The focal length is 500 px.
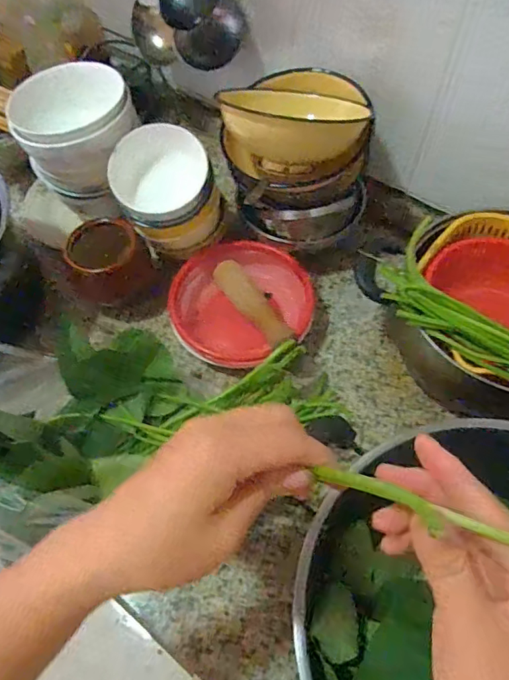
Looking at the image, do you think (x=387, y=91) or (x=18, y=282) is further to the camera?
(x=387, y=91)

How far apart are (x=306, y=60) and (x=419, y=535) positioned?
0.608 m

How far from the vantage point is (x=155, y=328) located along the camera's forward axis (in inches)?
26.01

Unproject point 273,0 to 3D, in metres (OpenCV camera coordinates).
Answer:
(0.022, -0.411, 0.594)

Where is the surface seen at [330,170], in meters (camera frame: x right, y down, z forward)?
(0.089, -0.199, 0.580)

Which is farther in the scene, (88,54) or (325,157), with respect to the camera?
(88,54)

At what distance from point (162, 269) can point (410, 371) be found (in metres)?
0.344

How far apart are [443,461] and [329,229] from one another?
460 millimetres

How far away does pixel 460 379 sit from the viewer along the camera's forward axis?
1.912 ft

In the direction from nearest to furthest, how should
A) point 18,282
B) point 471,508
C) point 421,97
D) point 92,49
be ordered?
point 471,508
point 18,282
point 421,97
point 92,49

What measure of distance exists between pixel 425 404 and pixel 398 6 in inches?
17.69

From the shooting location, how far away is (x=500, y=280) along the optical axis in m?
0.610

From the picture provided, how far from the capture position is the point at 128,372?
54.5 cm

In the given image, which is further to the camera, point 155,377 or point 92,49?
point 92,49

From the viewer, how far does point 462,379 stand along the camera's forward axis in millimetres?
582

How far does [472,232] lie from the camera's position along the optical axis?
606mm

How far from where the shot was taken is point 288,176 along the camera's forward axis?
581 mm

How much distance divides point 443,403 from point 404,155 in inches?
12.63

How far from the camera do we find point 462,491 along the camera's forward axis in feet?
0.731

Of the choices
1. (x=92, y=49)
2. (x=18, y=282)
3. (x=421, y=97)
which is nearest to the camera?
(x=18, y=282)

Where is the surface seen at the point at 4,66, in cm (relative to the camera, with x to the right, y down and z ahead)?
(-42.1, -45.9, 82.1)

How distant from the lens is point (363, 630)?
1.397ft

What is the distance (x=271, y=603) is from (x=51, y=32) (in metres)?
0.810
